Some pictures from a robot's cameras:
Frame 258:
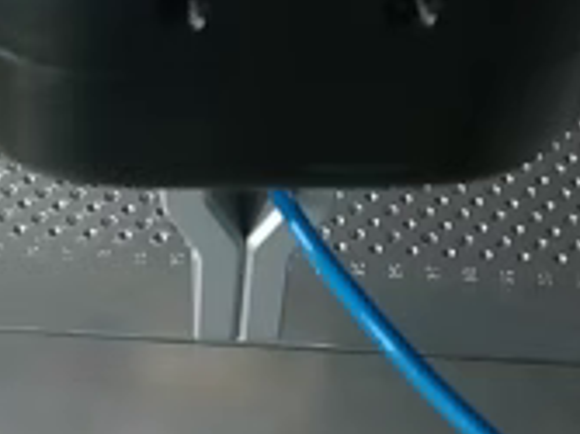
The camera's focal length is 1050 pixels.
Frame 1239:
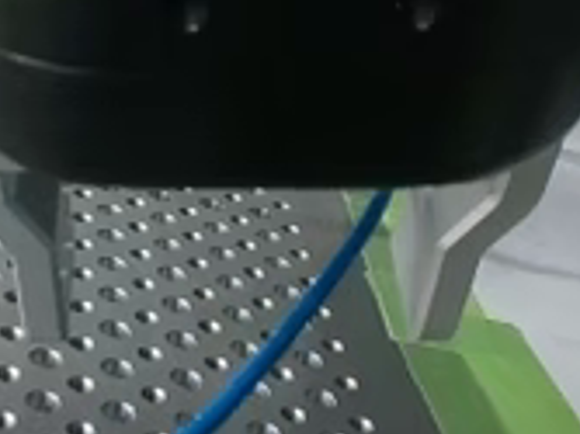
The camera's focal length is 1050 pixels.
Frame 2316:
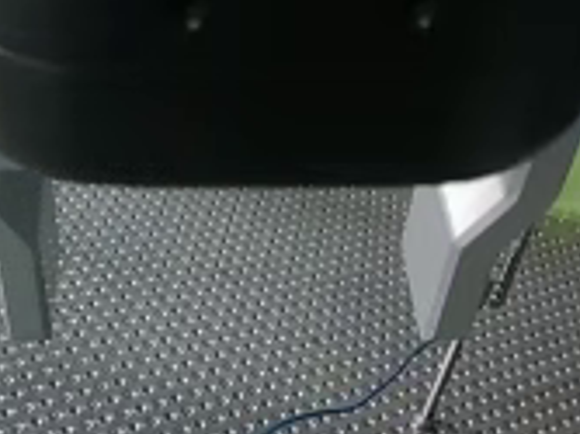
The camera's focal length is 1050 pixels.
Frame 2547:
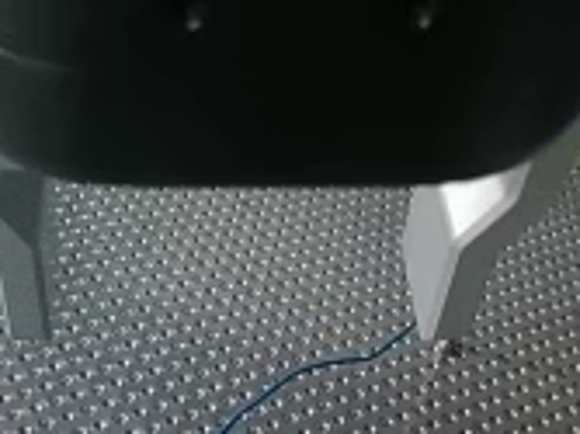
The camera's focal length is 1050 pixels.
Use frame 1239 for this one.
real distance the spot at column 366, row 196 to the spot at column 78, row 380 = 19.8 centimetres
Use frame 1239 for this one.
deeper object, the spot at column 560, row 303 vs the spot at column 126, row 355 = the spot at column 560, row 303
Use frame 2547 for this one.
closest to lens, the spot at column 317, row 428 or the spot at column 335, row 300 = the spot at column 317, row 428
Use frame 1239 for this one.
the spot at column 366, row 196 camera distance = 45.0 centimetres
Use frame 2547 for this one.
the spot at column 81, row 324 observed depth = 67.9 centimetres
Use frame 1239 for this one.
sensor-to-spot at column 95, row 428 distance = 26.3 centimetres
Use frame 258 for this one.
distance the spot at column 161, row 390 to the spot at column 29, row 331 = 7.7 centimetres
